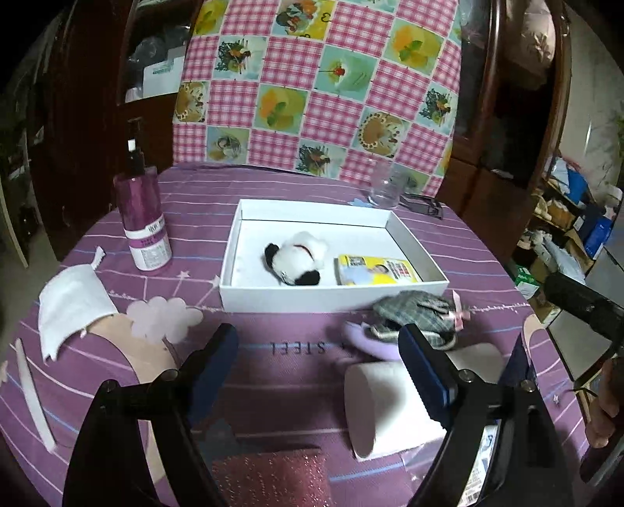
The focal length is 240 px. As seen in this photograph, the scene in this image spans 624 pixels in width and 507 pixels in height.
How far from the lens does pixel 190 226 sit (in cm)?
35.3

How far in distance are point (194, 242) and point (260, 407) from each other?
254mm

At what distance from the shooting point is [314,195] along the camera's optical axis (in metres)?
0.509

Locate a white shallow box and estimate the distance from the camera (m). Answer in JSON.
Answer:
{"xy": [332, 300], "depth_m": 0.244}

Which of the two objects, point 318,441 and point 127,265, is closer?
point 318,441

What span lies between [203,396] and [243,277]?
21.7cm

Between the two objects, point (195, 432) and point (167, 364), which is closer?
point (195, 432)

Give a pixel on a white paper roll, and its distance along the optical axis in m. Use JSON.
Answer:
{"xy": [394, 406], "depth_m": 0.126}

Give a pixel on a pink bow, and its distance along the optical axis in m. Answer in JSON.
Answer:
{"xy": [459, 315], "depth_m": 0.173}

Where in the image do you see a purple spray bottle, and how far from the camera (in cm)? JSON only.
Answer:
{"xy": [142, 218], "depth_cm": 21.2}

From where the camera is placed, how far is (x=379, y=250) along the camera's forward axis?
37.4 centimetres

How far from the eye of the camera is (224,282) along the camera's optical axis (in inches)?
8.89

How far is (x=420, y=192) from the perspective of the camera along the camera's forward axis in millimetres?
635

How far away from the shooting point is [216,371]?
0.270 ft

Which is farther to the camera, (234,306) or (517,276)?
(517,276)

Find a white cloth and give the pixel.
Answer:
(72, 304)

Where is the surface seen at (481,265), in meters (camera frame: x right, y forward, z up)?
(0.328, 0.397, -0.008)

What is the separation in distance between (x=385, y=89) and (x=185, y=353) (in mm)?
594

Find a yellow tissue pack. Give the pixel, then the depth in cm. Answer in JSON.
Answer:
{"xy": [376, 270], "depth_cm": 29.2}

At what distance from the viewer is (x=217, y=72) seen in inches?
15.68

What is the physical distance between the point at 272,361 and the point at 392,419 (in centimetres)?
12.0

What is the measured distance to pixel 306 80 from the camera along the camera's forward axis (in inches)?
16.58

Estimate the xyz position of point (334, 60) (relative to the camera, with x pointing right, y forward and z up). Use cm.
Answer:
(3.6, 38.2, 43.7)
